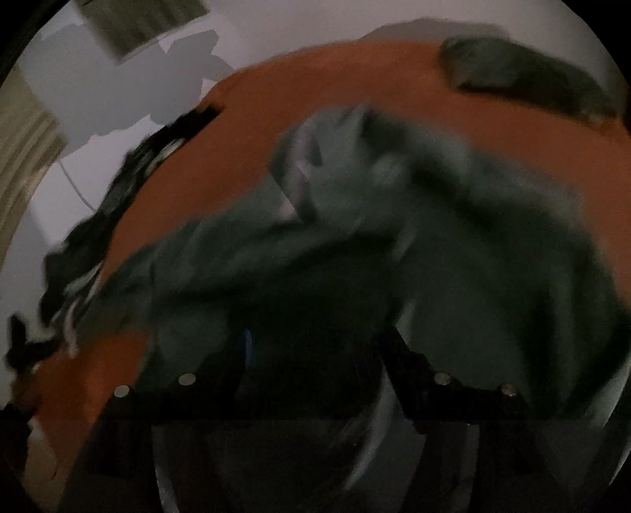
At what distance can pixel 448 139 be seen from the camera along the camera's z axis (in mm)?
179

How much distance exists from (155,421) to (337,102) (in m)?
0.461

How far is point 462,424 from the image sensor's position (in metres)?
0.052

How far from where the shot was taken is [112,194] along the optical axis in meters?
0.560

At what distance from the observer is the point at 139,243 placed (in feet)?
1.311

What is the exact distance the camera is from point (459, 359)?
12.8 centimetres

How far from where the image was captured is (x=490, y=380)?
112 mm

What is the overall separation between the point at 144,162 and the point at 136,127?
0.208 m

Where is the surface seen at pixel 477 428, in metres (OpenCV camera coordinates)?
(0.050, 0.051, 0.049)

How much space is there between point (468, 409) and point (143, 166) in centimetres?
90.0

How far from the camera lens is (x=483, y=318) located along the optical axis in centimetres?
13.6

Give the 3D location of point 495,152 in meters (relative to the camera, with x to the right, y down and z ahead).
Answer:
(0.219, -0.136, 0.211)

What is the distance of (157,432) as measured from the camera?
4.8 cm

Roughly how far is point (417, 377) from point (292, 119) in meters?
0.440

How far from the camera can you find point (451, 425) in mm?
54

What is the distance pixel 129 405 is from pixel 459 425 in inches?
4.13

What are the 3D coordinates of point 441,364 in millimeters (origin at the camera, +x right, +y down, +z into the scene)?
(80, 64, 131)
